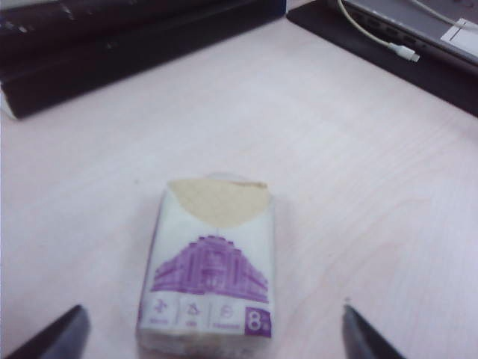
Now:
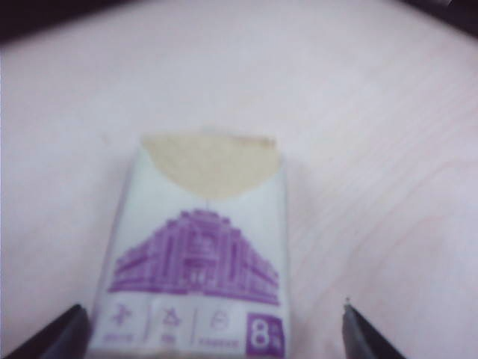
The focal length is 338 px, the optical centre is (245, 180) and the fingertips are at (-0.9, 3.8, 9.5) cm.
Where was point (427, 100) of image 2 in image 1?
[392, 149]
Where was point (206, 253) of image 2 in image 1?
[217, 266]
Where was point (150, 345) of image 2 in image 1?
[180, 327]
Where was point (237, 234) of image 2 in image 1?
[238, 252]
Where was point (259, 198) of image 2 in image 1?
[255, 226]
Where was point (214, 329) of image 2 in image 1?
[223, 317]
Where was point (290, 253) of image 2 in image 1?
[279, 268]
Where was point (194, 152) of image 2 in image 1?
[209, 193]
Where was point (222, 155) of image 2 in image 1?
[228, 195]
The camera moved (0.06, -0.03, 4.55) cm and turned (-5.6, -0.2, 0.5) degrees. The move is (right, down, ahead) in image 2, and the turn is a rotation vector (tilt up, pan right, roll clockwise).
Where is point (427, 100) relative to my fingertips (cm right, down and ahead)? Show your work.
Match in image 1: (392, 149)
Lens distortion: small
Corrected for the turn = (392, 149) rotated by (5.6, 0.2, -0.5) degrees = (395, 114)
Shift in x = 395 - 427 = -32 px
Pixels from centre = 395 - 245 = 150 px
Depth = (focal length · move right - pixels from centre · move ahead) / shift = (338 · 0.06 - 150 · 4.55) / (-32) = (20.28 - 682.5) / (-32) = -662.22 / (-32) = 20.7 cm
Right of the camera = (x - centre x) · depth / focal length = (427 - 245) · 20.7 / 338 = 11.1 cm
Down from the camera = (y - centre y) · depth / focal length = (100 - 180) · 20.7 / 338 = -4.9 cm
Offset = (right, down, depth) - fingertips = (11.1, -4.9, 20.7) - (-0.9, 3.8, 9.5) = (12.0, -8.7, 11.2) cm
Between the fingers? no
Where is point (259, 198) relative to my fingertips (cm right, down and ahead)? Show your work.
Match in image 1: (255, 226)
Lens distortion: small
Corrected for the turn = (255, 226) rotated by (5.6, 0.2, -0.5) degrees = (256, 193)
Shift in y = 193 - 198 = -5 px, too small to triangulate
Depth ≈ 11.4 cm
Right of the camera = (x - centre x) · depth / focal length = (259 - 245) · 11.4 / 338 = 0.5 cm
Down from the camera = (y - centre y) · depth / focal length = (198 - 180) · 11.4 / 338 = 0.6 cm
Offset = (right, down, depth) - fingertips = (0.5, 0.6, 11.4) - (-0.9, 3.8, 9.5) = (1.4, -3.2, 1.9) cm
Between the fingers? no
